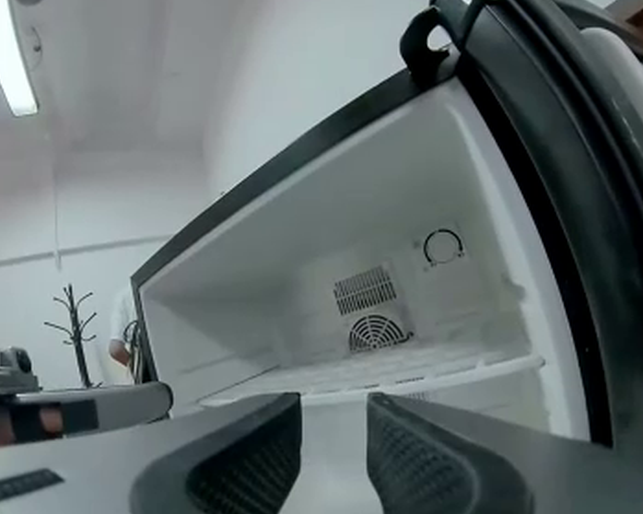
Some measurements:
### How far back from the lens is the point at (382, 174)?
18.2 cm

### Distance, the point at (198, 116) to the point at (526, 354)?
297.5 cm

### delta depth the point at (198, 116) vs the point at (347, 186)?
221.4 cm

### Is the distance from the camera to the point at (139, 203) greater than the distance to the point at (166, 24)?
yes

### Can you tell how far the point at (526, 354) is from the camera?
13.6 cm

